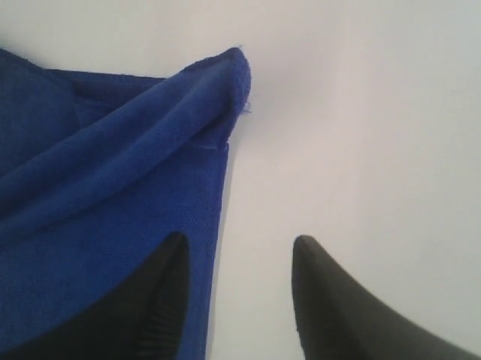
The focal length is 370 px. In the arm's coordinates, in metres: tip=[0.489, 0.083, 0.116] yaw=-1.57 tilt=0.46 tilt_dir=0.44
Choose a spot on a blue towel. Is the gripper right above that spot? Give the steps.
Blue towel: pixel (113, 159)
Where the gripper would land: (271, 226)
Gap right in the picture: about -0.096 m
Gap up in the picture: about 0.039 m
Picture right, in the arm's axes = (cos(yaw), sin(yaw)) = (cos(-1.57), sin(-1.57)) = (0.001, -1.000)
Picture up, in the arm's axes = (-sin(yaw), cos(yaw)) = (1.000, 0.001)
Move = gap right * picture right + gap up * picture up = -0.096 * (0.001, -1.000) + 0.039 * (1.000, 0.001) = (0.039, 0.096) m
New position = tip + move = (0.489, 0.083) + (0.039, 0.096) = (0.528, 0.179) m
Distance to move = sqrt(0.039^2 + 0.096^2) = 0.104 m
Lined up (within 0.02 m)? 0.104 >= 0.02, so no
